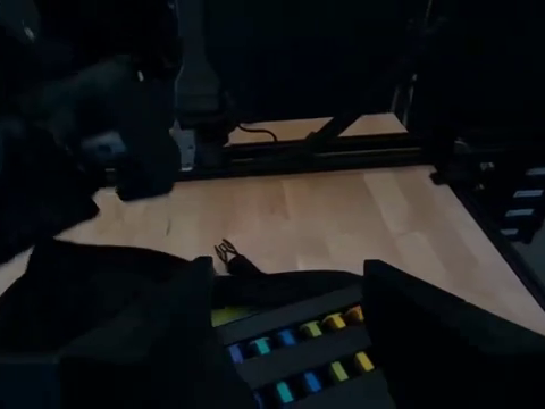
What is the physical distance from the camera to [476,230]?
20.01 inches

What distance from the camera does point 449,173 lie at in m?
0.592

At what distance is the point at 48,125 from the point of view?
0.160 meters

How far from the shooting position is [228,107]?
541 mm

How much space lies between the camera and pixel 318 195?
0.570 meters

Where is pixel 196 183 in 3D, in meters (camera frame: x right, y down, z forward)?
(-0.125, -0.035, 0.600)

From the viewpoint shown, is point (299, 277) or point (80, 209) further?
point (299, 277)

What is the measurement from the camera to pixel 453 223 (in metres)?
0.519

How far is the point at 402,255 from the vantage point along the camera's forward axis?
0.477m

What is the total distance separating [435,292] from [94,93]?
0.147 meters

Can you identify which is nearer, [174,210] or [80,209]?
[80,209]

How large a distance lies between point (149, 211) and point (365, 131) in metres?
0.415

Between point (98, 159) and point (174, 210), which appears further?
point (174, 210)

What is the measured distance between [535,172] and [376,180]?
0.268 meters

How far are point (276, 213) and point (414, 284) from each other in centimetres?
45.6

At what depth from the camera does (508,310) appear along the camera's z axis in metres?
0.413

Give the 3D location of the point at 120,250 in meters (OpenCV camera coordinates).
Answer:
(-0.201, 0.061, 0.473)
